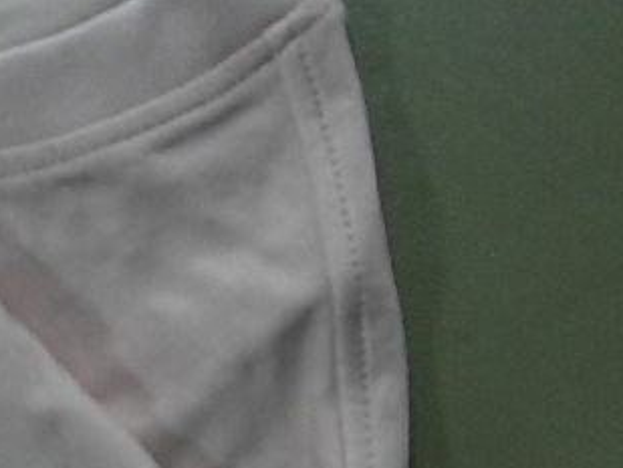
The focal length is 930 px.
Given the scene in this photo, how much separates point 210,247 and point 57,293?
2.7cm

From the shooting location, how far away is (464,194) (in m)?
0.155

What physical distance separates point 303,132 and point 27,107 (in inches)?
1.82

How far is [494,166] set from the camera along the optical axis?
155mm

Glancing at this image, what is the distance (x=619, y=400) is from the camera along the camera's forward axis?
157 millimetres

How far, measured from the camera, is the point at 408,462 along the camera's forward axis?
15.6 centimetres

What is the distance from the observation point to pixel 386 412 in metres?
0.154

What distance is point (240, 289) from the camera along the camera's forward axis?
0.154 m

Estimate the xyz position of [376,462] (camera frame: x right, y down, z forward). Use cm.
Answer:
(1.0, 3.7, 15.3)

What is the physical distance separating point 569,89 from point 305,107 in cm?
4.3

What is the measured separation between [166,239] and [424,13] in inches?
2.22

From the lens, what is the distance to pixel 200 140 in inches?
6.02

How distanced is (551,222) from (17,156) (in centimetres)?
8.9

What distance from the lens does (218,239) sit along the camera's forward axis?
15.3 cm

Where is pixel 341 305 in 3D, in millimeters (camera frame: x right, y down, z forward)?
(5, 12, 154)

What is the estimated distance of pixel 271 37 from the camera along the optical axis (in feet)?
0.501

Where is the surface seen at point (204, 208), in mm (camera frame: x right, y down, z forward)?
(-18, -4, 153)
